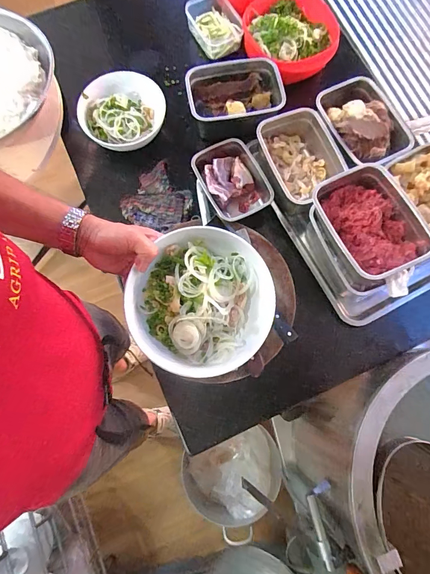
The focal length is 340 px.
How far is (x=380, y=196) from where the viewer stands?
2.120 ft

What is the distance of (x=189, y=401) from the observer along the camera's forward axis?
690 mm

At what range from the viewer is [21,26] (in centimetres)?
70.8

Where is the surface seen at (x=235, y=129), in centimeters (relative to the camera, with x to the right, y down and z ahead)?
(4.7, -36.5, 78.9)

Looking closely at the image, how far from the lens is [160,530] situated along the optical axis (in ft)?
3.941

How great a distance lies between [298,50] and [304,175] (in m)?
0.305

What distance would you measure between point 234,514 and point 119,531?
0.432 meters

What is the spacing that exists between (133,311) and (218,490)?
932 mm

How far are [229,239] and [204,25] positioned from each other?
70.5 cm

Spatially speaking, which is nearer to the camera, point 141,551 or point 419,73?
point 141,551

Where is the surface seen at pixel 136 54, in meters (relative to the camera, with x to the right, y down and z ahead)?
(-0.231, -0.682, 1.000)

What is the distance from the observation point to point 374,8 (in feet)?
6.212

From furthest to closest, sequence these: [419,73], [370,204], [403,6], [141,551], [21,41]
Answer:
[403,6] > [419,73] > [141,551] > [21,41] > [370,204]

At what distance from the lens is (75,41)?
1050 millimetres

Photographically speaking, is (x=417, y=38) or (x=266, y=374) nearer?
(x=266, y=374)

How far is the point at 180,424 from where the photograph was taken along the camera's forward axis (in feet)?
2.224

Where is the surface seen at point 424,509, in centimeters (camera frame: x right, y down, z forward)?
(37.0, 39.4, 60.3)

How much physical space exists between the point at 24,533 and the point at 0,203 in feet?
2.795

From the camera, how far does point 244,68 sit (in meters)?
0.785

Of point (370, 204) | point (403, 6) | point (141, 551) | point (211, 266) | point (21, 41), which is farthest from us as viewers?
point (403, 6)

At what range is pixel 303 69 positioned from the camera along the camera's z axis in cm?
76.7

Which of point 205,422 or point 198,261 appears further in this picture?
point 205,422

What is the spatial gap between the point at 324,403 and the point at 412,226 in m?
0.486
